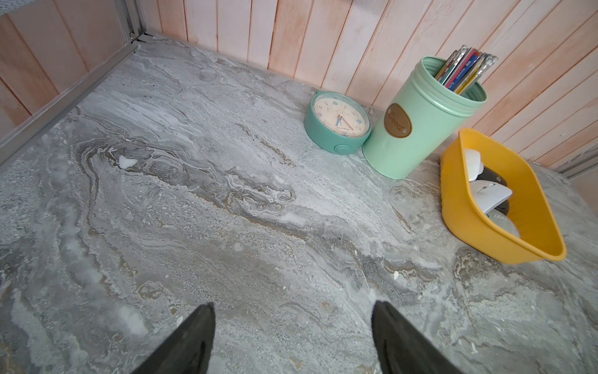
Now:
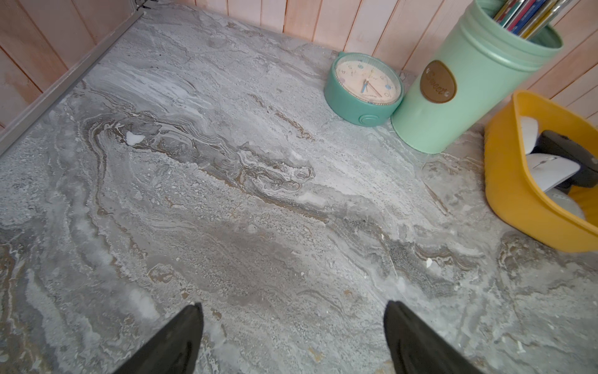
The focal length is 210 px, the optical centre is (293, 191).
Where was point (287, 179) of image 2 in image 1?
[270, 201]
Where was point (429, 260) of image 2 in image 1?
[396, 273]
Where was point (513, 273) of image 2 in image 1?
[466, 283]
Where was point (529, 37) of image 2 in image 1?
[462, 92]
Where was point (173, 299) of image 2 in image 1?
[162, 314]
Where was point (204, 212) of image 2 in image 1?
[193, 231]
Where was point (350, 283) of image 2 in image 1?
[328, 295]
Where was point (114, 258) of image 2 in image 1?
[104, 276]
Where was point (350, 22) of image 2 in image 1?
[326, 65]
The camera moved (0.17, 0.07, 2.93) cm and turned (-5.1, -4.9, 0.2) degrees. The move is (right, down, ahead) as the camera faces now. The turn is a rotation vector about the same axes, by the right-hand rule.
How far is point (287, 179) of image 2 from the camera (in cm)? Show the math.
Match in image 1: (270, 201)
Lens distortion: small
Corrected for the turn = (270, 201) rotated by (5.1, 4.9, -0.2) degrees = (288, 182)
Disparity in y = 182 − 179 = 3 px, too small to triangulate
Estimated depth ≈ 26.4 cm
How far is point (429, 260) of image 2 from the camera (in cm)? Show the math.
Match in image 1: (396, 273)
Lens distortion: small
Corrected for the turn = (396, 273) rotated by (5.1, 4.9, -0.2) degrees = (416, 255)
Disparity in x = 416 − 429 = -13 px
Pixels from centre = 416 − 293 = 123 px
Depth = (focal length × move right − pixels from centre × move ahead) / disparity = (210 × 0.17 − 123 × 2.93) / (-13) = (35.7 − 360.39) / (-13) = -324.69 / (-13) = 25.0 cm
